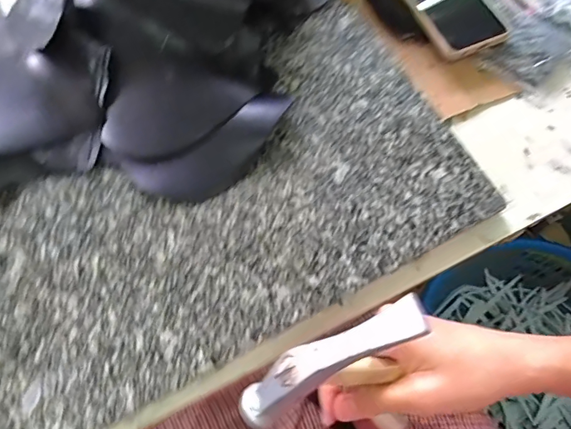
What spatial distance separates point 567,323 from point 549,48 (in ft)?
2.44

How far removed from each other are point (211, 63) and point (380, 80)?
177 mm

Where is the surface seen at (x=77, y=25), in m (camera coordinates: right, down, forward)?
(-0.196, -0.177, 0.389)

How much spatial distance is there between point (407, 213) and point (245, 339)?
0.19 metres

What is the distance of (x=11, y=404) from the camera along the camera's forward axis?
0.33m

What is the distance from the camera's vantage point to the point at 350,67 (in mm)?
460

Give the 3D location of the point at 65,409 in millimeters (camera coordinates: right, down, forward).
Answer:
(-176, 156, 334)

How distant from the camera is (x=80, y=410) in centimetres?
33.5

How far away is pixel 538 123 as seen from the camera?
46.5 cm

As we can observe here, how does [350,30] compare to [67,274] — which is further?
[350,30]

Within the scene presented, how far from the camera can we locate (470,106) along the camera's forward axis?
0.47 m

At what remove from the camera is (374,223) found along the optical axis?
401 millimetres

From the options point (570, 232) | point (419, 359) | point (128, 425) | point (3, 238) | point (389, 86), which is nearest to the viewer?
point (419, 359)

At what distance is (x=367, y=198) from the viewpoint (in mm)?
409

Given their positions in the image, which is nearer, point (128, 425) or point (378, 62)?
point (128, 425)

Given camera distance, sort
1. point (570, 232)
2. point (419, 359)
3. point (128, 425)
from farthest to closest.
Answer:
1. point (570, 232)
2. point (128, 425)
3. point (419, 359)

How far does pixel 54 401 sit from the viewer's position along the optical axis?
13.19 inches

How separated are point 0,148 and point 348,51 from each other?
1.188ft

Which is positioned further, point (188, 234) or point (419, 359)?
point (188, 234)

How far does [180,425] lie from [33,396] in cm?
22.6

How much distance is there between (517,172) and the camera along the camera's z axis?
0.44 m

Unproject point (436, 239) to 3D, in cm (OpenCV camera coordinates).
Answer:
(13.7, 2.2, 40.0)

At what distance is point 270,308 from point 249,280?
0.03m
